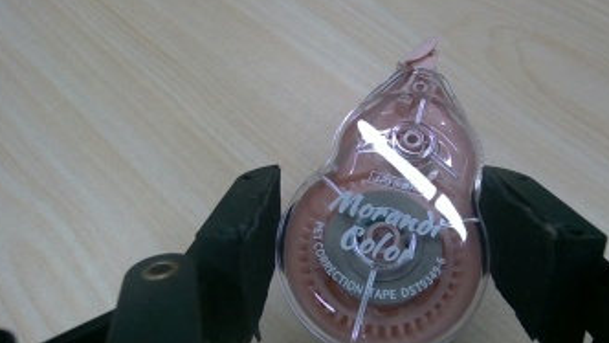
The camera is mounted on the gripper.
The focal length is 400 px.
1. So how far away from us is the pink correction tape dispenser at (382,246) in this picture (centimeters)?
7.9
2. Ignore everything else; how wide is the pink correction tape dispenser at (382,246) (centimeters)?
4.1
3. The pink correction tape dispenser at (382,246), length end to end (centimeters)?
5.9
